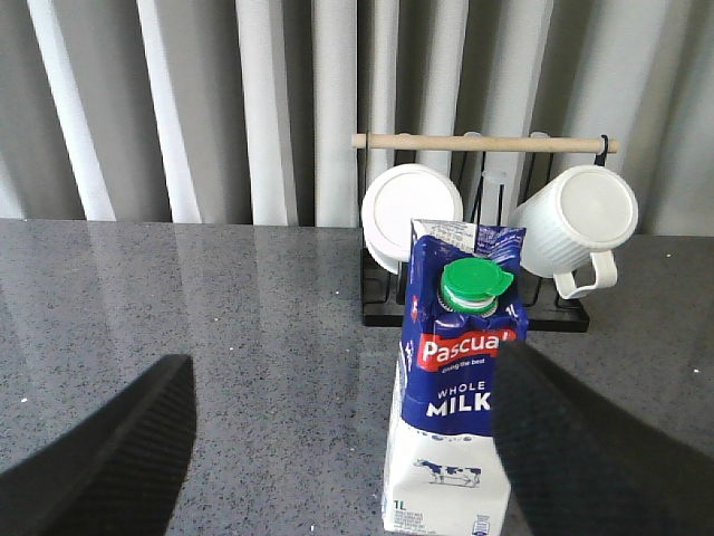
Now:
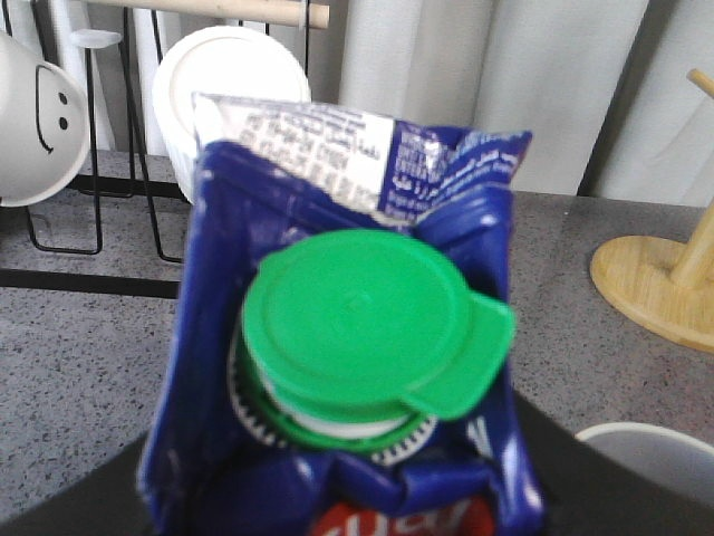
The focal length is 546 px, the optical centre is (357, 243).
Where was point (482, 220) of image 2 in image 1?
moved
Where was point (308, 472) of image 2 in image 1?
moved
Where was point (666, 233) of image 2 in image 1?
out of view
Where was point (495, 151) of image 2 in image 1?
moved
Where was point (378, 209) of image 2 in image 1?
moved
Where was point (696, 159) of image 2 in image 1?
out of view
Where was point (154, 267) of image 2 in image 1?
hidden
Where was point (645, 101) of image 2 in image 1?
out of view
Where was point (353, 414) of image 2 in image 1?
moved
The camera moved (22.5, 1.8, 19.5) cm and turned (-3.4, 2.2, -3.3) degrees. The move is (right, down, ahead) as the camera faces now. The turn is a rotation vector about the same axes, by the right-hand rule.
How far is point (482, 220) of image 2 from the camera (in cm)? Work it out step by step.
Match in image 1: it moved, so can't triangulate
Estimated depth ~ 7.8 cm
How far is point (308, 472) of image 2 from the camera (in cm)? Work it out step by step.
Match in image 1: it moved, so can't triangulate
Estimated depth ~ 6.8 cm
